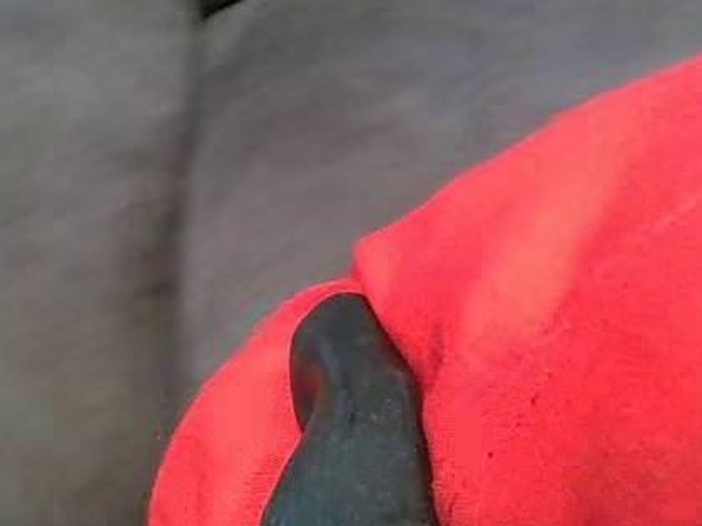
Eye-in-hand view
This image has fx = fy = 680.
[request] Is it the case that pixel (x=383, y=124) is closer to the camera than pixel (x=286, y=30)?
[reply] Yes
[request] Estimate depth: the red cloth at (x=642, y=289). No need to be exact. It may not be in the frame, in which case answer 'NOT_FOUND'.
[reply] 0.05 m
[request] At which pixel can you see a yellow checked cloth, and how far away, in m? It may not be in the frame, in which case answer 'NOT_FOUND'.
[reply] NOT_FOUND
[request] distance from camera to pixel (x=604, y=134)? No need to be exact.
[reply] 0.07 m
